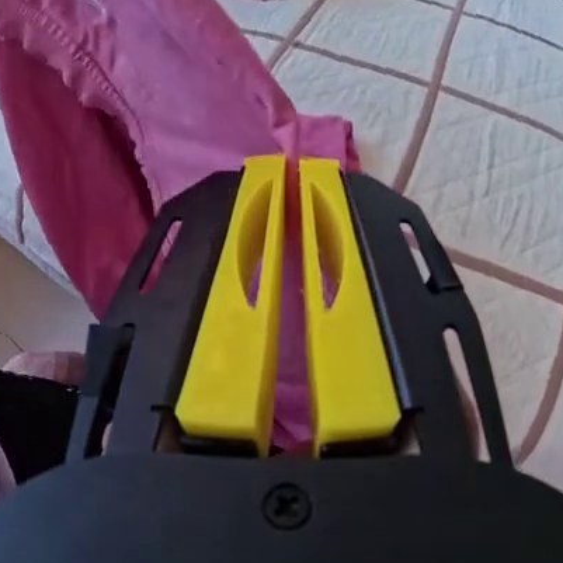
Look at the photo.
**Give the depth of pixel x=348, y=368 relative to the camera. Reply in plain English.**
That's 2.8 in.

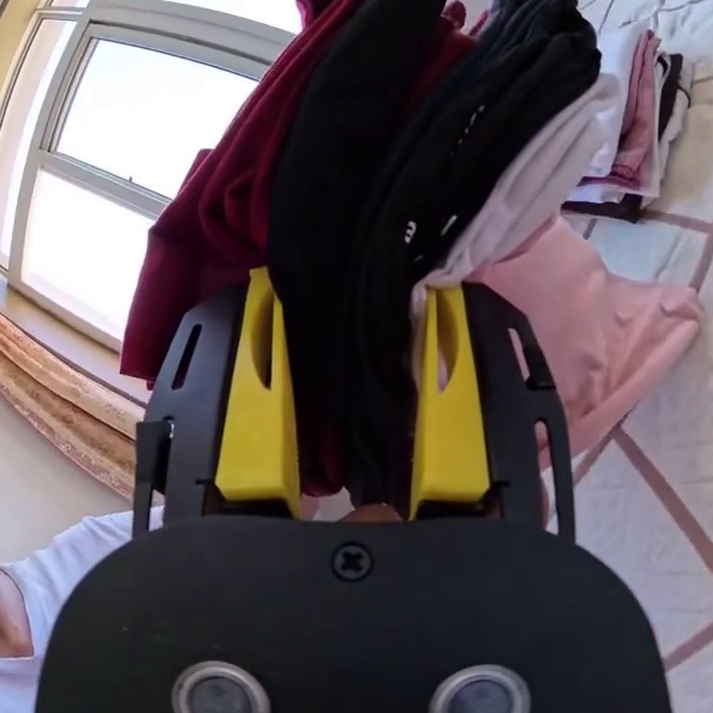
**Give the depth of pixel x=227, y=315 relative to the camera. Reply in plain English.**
That's 3.7 in.

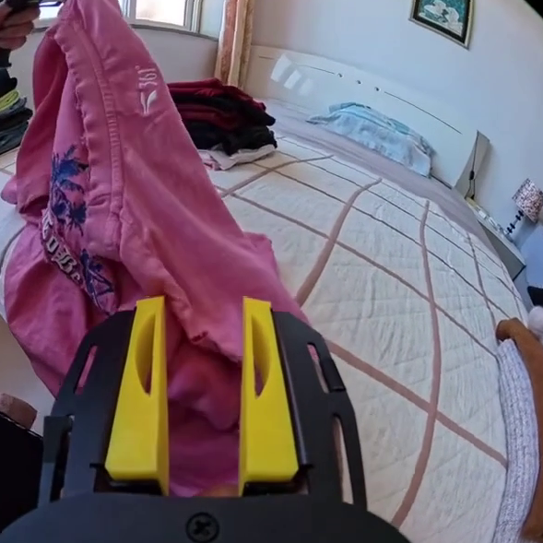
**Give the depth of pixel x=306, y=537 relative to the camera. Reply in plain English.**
That's 1.4 in.

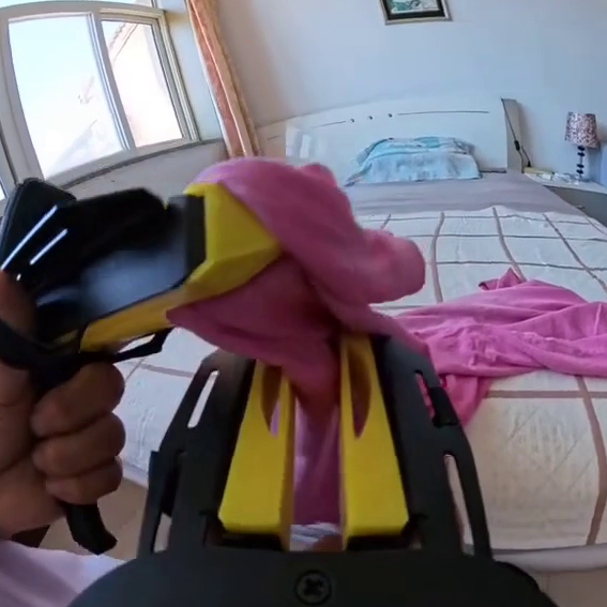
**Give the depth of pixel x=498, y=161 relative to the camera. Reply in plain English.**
That's 64.7 in.

